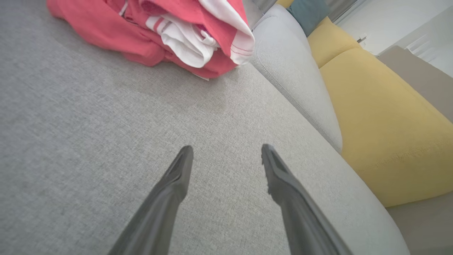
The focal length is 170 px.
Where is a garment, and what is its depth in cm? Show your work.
Pixel: (120, 33)
Endpoints: (84, 39), (253, 39)
Span in the image = 253 - 84 = 169 px
Actual span: about 15.9 cm
Depth = focal length * actual span / span in the image = 170 * 15.9 / 169 = 16.0 cm
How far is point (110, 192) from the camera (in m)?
0.11
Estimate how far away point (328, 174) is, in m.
0.32
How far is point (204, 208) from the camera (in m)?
0.15
